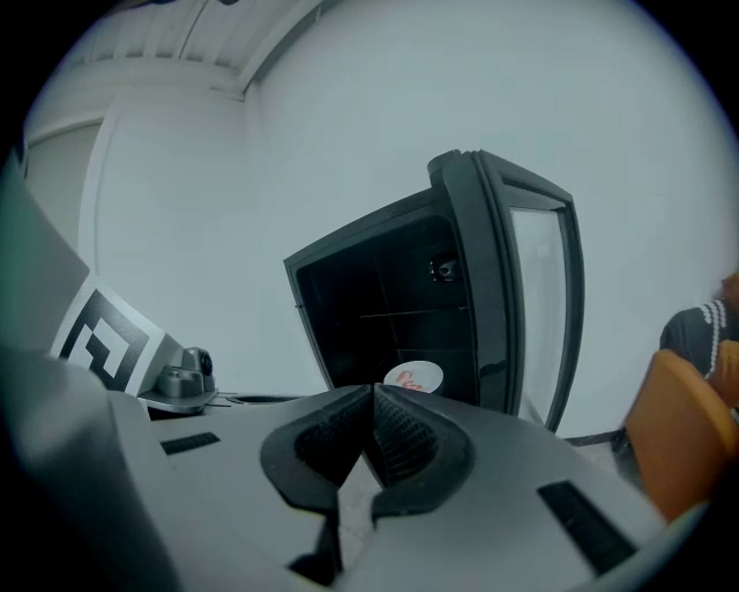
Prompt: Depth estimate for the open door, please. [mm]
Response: 123mm

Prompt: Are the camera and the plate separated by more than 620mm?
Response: No

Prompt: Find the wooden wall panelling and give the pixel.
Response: I can't see the wooden wall panelling here.

